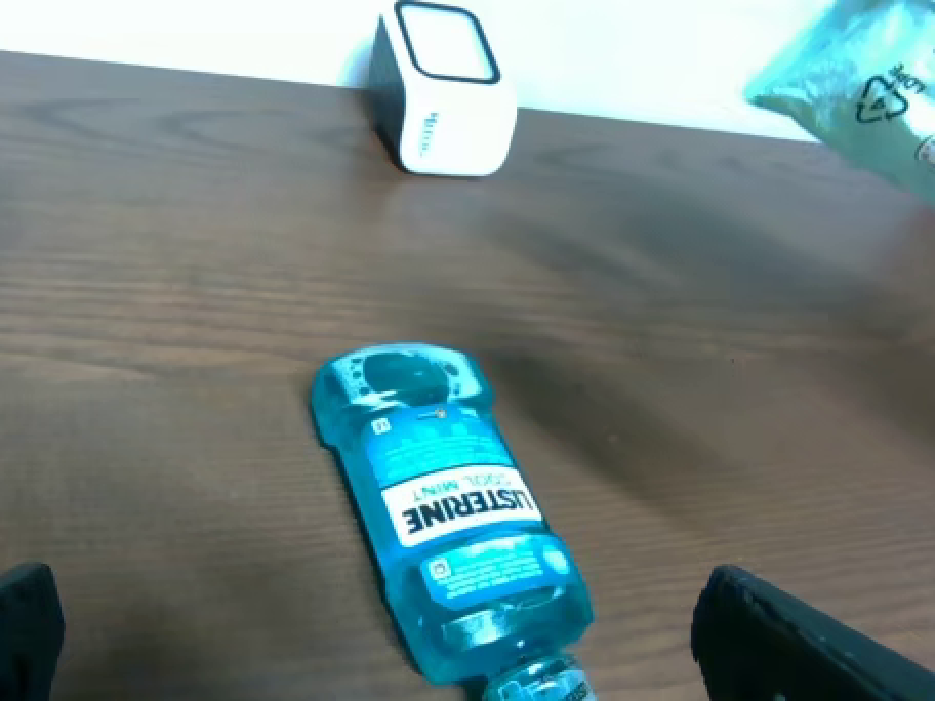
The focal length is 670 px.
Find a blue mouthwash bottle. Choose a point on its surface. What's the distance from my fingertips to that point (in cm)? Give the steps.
Where the fingertips would meet: pixel (367, 605), depth: about 9.5 cm
Blue mouthwash bottle: pixel (484, 591), depth: about 21.1 cm
Forward = object depth - fingertip depth = 21.1 - 9.5 = 11.6 cm
Right of the fingertips: about 3.6 cm
Down from the fingertips: about 3.6 cm
Distance = sqrt(forward^2 + right^2 + down^2) = sqrt(11.6^2 + 3.6^2 + 3.6^2) = 12.7 cm
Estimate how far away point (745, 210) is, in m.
0.581
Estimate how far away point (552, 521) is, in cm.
28.7
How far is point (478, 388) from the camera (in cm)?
28.5
